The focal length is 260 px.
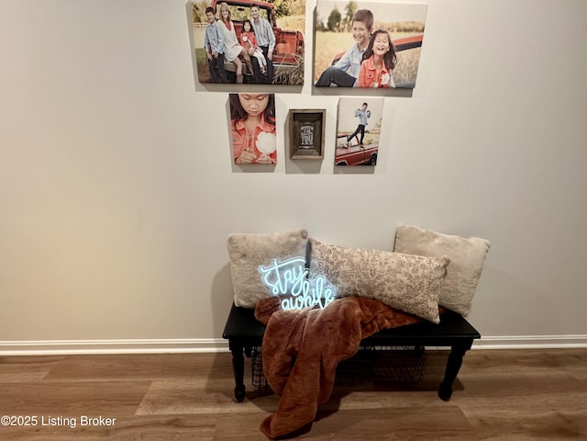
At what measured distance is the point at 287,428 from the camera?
3.71ft

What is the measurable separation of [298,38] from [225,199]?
0.87 m

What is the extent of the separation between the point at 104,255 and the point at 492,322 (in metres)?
2.49

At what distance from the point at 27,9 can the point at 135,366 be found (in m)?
1.89

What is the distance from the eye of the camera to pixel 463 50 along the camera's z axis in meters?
1.24

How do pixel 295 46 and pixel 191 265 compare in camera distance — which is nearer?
pixel 295 46

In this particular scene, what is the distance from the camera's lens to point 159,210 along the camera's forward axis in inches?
56.0

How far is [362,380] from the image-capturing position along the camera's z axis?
1.48 meters

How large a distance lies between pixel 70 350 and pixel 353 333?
1.82 meters

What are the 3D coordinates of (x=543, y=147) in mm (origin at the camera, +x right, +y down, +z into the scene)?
(1339, -391, 1369)

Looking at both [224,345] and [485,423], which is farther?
[224,345]

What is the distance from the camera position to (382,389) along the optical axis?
1.42 meters

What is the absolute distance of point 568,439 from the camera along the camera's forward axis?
1.19 m

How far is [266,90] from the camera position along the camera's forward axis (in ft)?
4.14

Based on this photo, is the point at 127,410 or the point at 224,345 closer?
the point at 127,410

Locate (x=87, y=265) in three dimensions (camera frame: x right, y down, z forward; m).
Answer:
(-1.21, 0.26, 1.50)

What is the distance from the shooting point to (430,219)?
148 centimetres

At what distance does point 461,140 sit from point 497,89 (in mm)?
277

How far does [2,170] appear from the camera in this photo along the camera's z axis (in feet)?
4.34

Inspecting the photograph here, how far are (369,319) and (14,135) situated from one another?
1972 mm

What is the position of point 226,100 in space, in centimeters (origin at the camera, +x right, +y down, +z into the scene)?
(-34, -60, 127)
